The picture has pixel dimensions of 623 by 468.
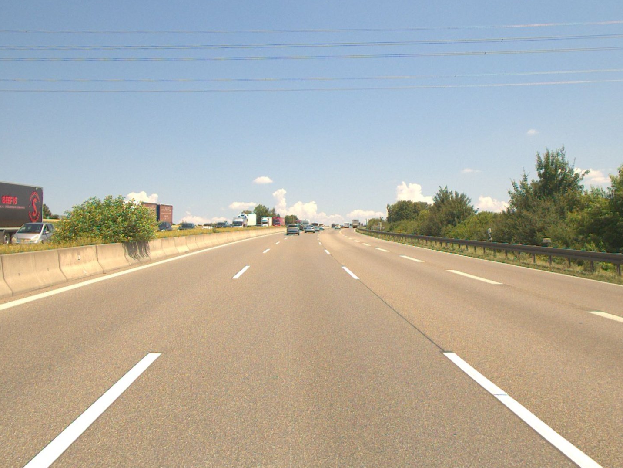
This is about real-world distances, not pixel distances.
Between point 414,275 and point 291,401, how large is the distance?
16262 millimetres

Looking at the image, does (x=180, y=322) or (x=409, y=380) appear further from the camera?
(x=180, y=322)

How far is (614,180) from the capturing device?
1219 inches

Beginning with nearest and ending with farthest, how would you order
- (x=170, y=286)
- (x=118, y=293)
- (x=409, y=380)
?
(x=409, y=380) < (x=118, y=293) < (x=170, y=286)

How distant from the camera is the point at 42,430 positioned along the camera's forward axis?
5283 mm

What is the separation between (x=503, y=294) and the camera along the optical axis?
16.2 meters

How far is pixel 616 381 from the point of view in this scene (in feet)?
23.8

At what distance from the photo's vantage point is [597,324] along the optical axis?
1134 centimetres

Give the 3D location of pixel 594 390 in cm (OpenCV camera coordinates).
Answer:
(270, 142, 675)

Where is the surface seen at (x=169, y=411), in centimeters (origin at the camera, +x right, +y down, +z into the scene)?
(-118, 140, 584)

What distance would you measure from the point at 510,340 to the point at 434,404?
12.9 ft

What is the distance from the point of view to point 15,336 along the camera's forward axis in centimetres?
948

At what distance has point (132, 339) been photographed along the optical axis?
9396 millimetres

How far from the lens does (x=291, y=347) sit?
29.0ft

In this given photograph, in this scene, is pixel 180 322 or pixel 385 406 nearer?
pixel 385 406

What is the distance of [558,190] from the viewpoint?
42.0 meters

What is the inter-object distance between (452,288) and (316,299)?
15.3 ft

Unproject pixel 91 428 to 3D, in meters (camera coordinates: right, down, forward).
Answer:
(-1.66, 1.40, 5.31)

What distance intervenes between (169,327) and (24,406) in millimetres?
4561

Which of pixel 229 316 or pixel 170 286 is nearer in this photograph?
pixel 229 316

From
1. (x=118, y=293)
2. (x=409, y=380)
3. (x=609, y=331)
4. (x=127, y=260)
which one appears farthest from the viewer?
(x=127, y=260)

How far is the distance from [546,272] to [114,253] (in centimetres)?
1461

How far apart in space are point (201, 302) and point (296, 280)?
5.78 m
